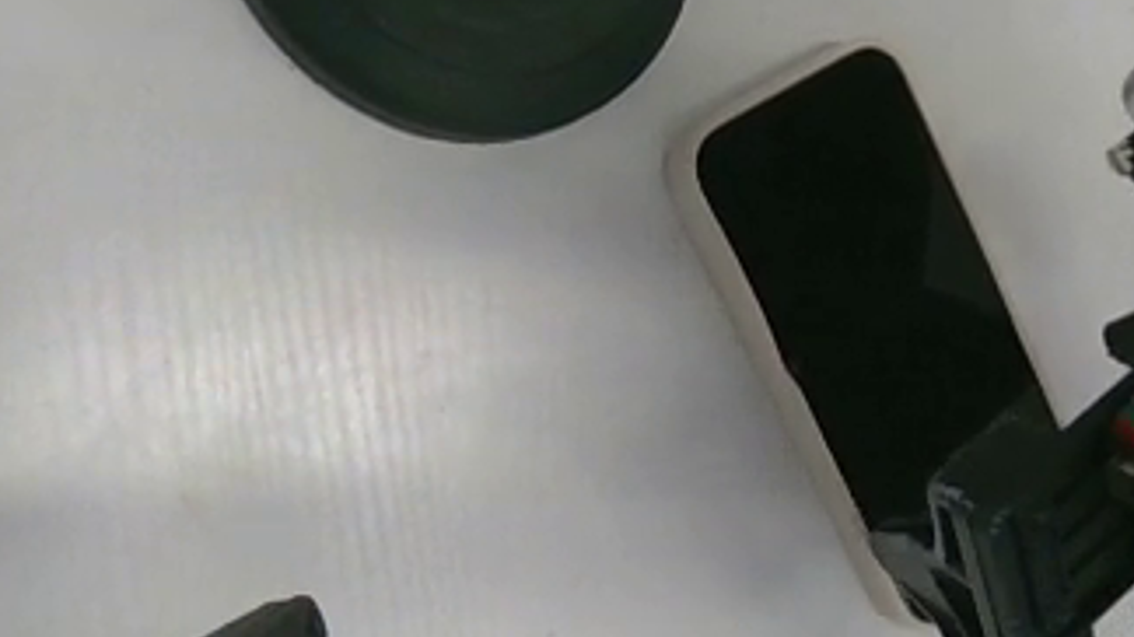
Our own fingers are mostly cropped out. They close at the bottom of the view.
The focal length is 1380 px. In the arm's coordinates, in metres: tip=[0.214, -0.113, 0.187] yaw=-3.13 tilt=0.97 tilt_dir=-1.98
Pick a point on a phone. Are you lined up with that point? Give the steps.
Phone: pixel (820, 204)
Where the gripper would land if lowered straight down: (327, 526)
Offset right in the picture ≈ 0.122 m
Offset up in the picture ≈ 0.078 m
Picture right, in the arm's axes = (cos(yaw), sin(yaw)) = (cos(-3.13), sin(-3.13)) = (-1.000, -0.012)
Picture up, in the arm's axes = (-sin(yaw), cos(yaw)) = (0.012, -1.000)
Move = offset right * picture right + offset up * picture up = 0.122 * (-1.000, -0.012) + 0.078 * (0.012, -1.000) = (-0.121, -0.079) m
Target = tip + move = (0.214, -0.113) + (-0.121, -0.079) = (0.093, -0.192) m
Distance to move = sqrt((-0.121)^2 + (-0.079)^2) = 0.145 m
Lined up (within 0.02 m)? 0.145 >= 0.02, so no
